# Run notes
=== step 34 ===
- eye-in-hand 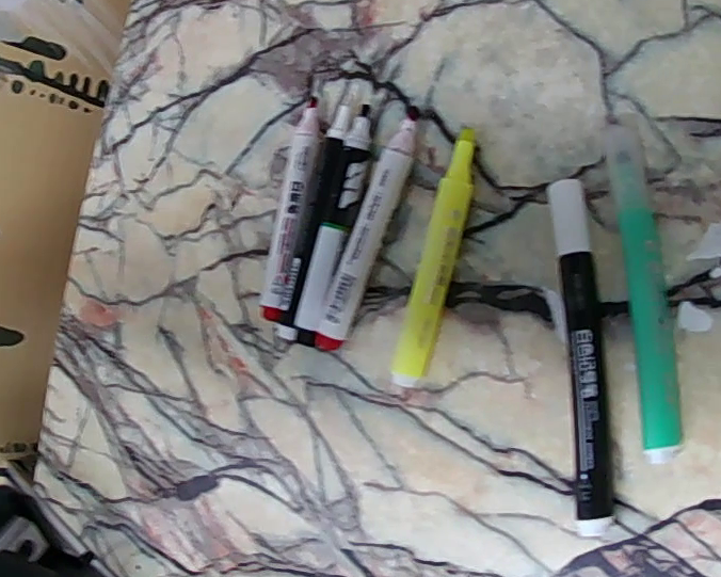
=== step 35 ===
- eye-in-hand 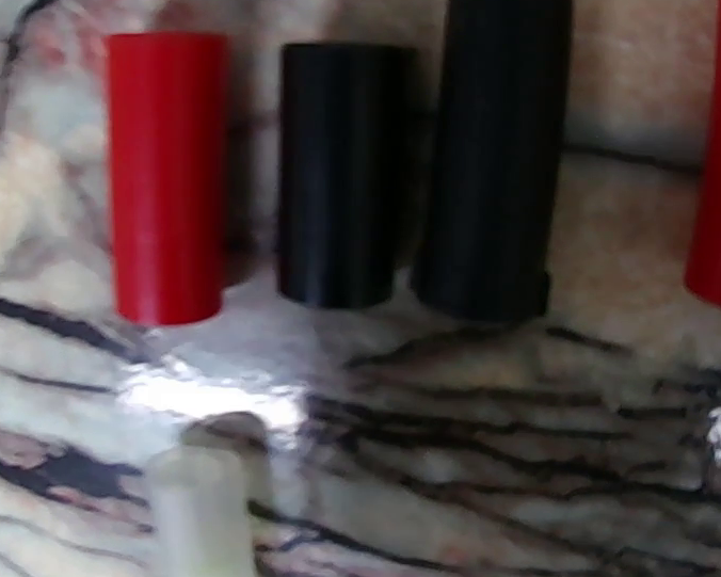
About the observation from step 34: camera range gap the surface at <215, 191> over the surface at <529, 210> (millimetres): 167
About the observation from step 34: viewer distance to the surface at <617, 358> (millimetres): 273
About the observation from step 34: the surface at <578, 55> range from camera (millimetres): 300
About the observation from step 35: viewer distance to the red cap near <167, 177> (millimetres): 86
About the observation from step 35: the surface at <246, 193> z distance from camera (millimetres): 98
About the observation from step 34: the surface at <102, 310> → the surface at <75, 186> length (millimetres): 194
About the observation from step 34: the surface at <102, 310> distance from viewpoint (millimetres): 569
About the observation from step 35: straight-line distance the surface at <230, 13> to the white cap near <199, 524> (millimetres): 77
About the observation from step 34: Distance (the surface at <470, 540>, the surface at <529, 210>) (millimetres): 148
